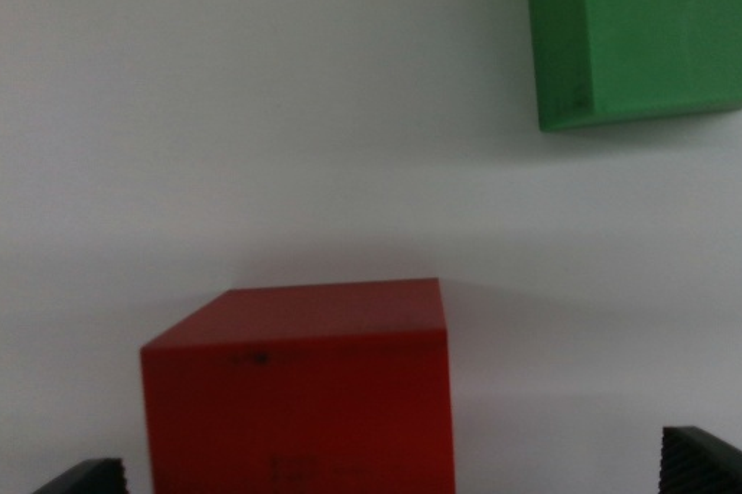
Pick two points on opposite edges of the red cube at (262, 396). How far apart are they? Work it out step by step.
Physical span ~ 5.2 cm
Edge pixels: (144, 403), (450, 385)
Span in pixels = sqrt((450 - 144)**2 + (403 - 385)**2) = 307 px
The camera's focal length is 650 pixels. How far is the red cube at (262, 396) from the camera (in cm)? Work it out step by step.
Distance from the camera = focal length * physical span / span in pixels = 650 * 5.2 / 307 = 11.0 cm
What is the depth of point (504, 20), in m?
0.153
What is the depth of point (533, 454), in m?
0.173
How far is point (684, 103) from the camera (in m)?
0.111
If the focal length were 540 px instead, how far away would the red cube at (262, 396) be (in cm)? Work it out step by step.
Distance from the camera = focal length * physical span / span in pixels = 540 * 5.2 / 307 = 9.1 cm
